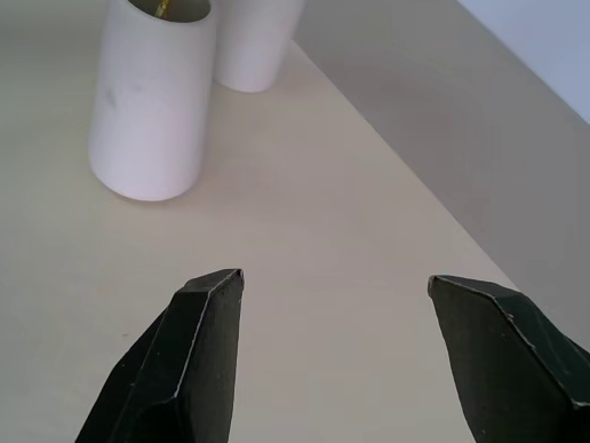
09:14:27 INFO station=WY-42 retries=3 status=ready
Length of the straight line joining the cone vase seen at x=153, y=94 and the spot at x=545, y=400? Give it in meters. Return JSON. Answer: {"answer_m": 0.259}
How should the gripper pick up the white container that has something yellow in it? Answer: Grip it gently around its sides and keep it upright so that what's inside doesn't fall out.
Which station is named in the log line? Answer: WY-42
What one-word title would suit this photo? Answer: Containers
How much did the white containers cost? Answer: The photo doesn't show a price, so I can't tell what they cost.
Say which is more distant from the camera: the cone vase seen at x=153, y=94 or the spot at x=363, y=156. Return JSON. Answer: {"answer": "spot at x=363, y=156"}
